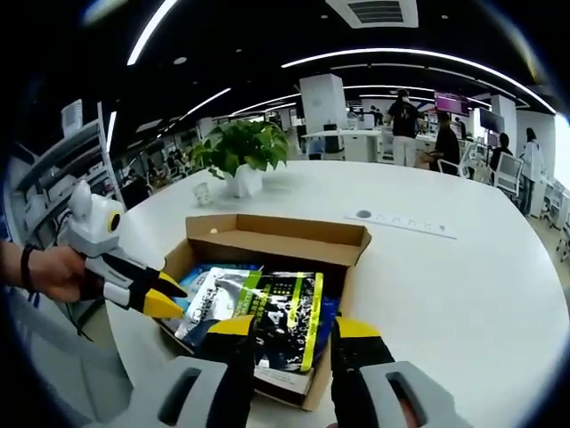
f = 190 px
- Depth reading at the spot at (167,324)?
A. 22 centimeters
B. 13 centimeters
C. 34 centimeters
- A
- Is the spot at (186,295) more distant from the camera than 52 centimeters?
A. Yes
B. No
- B
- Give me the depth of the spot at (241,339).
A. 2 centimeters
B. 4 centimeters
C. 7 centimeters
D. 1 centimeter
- C
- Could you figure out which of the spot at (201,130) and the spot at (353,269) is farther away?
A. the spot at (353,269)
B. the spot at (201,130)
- B
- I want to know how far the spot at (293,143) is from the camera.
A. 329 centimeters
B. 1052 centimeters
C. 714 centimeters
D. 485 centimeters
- D
